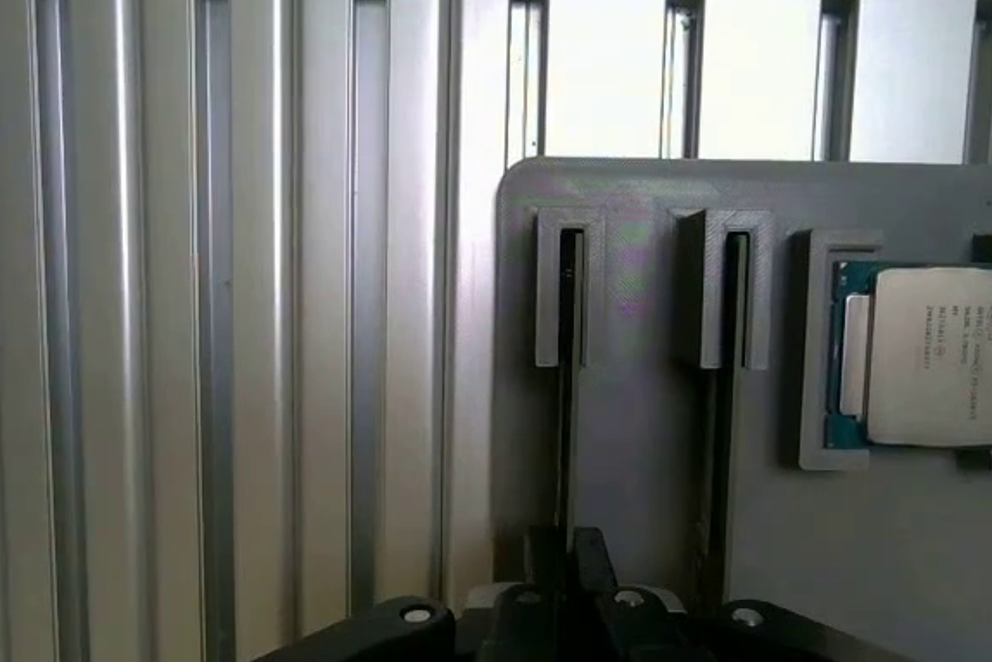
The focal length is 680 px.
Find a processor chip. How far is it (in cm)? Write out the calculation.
Pixel: (937, 346)
Edges: (938, 445), (942, 267)
Size in pixels = sqrt((942 - 938)^2 + (445 - 267)^2) = 178 px
True size: about 4.2 cm
Depth = focal length * true size / size in pixels = 680 * 4.2 / 178 = 16.0 cm
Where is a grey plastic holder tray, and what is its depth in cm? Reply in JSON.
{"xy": [922, 552], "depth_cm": 17.5}
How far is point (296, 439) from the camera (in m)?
0.180
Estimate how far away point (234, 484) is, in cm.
18.1
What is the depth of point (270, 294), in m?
0.177
